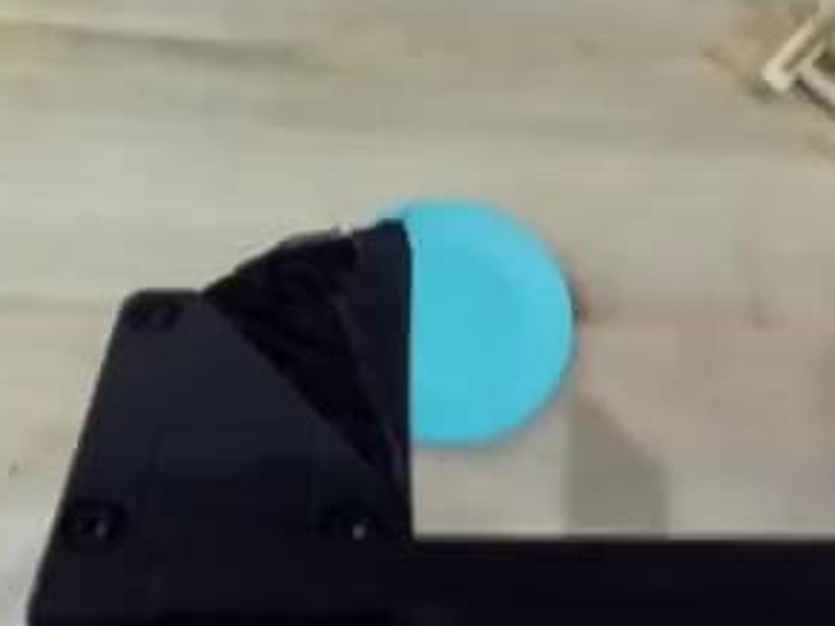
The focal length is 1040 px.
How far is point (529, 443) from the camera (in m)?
0.468
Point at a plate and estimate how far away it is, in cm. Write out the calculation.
Position in the image: (489, 288)
Endpoints: (472, 203), (499, 434)
Size in pixels = √((499 - 472)² + (434 - 203)²) = 233 px
Actual size ≈ 10.7 cm
Distance from the camera = focal length × actual size / size in pixels = 1040 × 10.7 / 233 = 47.8 cm
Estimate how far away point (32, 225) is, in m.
0.477
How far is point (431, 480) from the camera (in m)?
0.456
